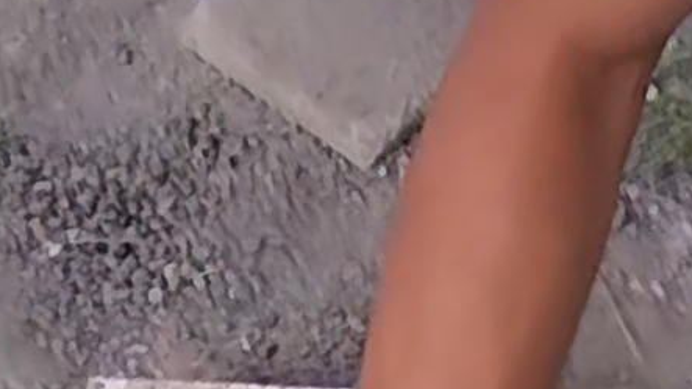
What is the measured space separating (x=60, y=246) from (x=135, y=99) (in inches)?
5.14

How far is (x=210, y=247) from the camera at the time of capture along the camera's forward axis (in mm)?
752

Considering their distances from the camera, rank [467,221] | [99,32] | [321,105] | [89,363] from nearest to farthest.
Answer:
[467,221] → [89,363] → [321,105] → [99,32]

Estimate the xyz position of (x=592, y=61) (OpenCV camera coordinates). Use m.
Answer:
(0.079, -0.043, 0.364)

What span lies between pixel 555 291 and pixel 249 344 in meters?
0.349

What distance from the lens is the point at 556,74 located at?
360 mm

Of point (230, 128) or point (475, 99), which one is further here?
point (230, 128)

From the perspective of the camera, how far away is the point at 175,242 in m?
0.760

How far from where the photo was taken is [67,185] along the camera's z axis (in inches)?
31.83

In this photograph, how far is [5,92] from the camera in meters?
0.885

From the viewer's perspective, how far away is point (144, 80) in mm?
839

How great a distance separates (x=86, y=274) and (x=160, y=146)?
119 mm

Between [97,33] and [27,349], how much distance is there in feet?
0.957

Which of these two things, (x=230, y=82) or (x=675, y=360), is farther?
(x=230, y=82)

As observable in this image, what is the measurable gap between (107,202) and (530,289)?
1.569 feet

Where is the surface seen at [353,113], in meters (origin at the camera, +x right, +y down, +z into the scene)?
(0.005, -0.054, 0.756)

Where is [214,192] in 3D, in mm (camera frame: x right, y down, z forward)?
(-91, -1, 779)

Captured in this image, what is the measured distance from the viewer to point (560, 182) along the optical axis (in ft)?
1.222

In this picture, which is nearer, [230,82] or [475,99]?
[475,99]

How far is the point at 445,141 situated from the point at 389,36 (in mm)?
427

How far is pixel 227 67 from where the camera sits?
0.820 meters

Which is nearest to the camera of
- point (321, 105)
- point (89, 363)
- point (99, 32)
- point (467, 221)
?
point (467, 221)

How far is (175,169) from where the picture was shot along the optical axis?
2.644 ft
